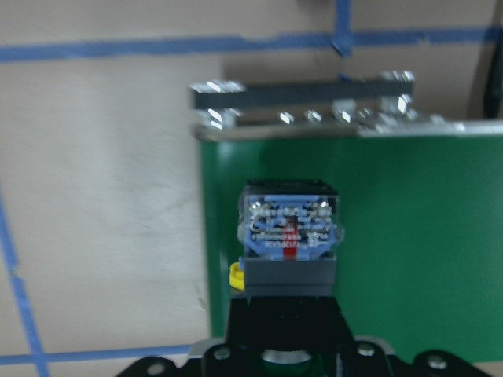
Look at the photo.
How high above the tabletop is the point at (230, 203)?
7.4 centimetres
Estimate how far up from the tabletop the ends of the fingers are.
11.5 centimetres
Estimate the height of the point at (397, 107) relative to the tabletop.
4.3 centimetres
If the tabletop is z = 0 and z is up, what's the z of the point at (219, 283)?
7.3 centimetres
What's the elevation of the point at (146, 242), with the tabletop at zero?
0.0 centimetres
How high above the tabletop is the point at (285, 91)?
6.3 centimetres
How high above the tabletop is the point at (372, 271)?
7.4 centimetres
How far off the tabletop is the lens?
24.6 centimetres
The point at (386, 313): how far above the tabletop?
7.5 centimetres
